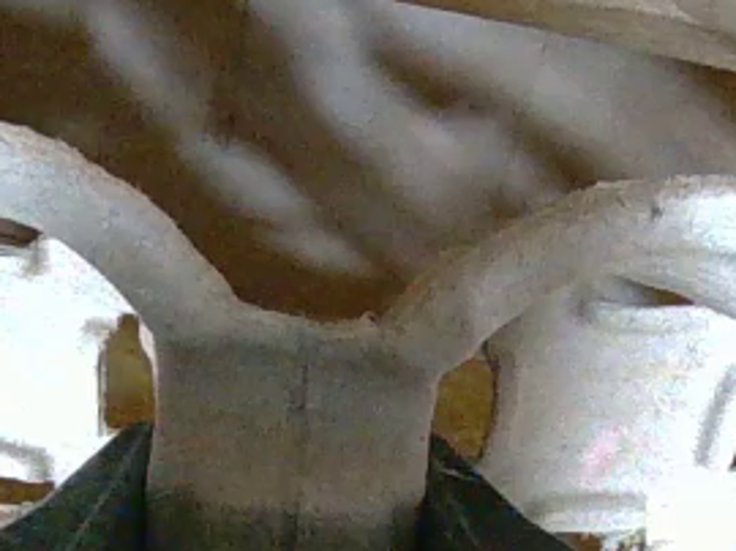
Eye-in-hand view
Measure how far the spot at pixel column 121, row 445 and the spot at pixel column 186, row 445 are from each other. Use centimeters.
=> 1.8
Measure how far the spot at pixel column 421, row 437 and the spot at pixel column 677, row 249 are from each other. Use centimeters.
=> 3.3
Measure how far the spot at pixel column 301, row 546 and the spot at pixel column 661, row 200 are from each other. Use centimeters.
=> 5.2
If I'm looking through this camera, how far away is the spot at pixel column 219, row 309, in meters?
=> 0.113
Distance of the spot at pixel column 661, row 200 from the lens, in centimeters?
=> 10.9
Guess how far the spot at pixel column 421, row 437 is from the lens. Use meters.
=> 0.116
